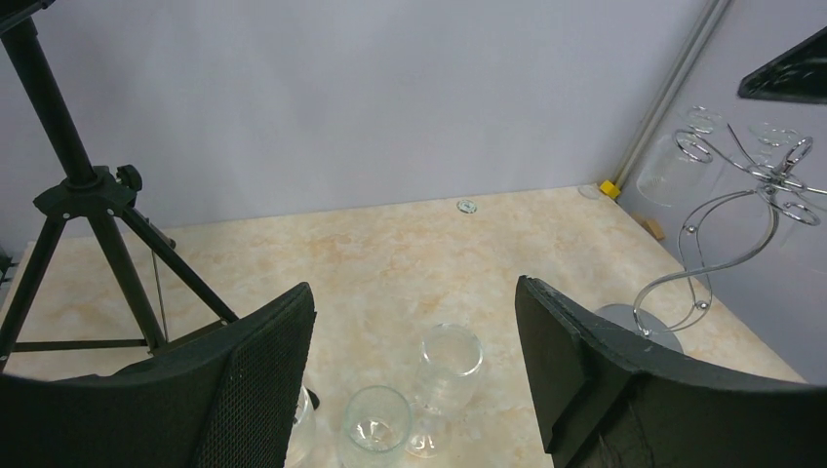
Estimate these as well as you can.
Prompt: To keep clear of the tripod leg at [104, 228], should the operator jog the gripper to the left or right, as seen in the camera image?
1. right 2. left
Response: 1

Prompt: Coming at the thin black leg at [133, 218] from the side opposite the gripper: is that from the left or right in the image?
1. right 2. left
Response: 2

